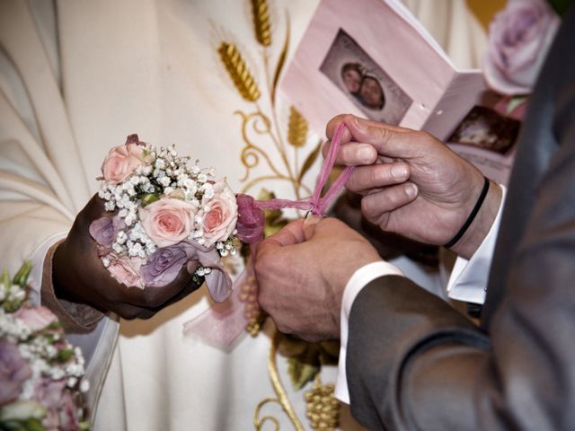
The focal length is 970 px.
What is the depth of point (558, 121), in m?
0.495
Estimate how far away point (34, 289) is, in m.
0.658
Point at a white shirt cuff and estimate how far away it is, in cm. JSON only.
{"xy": [347, 303], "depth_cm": 58.3}
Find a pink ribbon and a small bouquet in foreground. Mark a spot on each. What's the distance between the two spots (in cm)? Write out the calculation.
Pink ribbon: at (234, 308), depth ≈ 73.1 cm
Small bouquet in foreground: at (163, 219), depth ≈ 56.5 cm
Difference across the image ≈ 7.4 cm
Depth difference = 73.1 - 56.5 = 16.6 cm
Straight-line distance = sqrt(difference across the image^2 + depth difference^2) = sqrt(7.4^2 + 16.6^2) = 18.2 cm
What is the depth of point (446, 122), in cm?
76.0
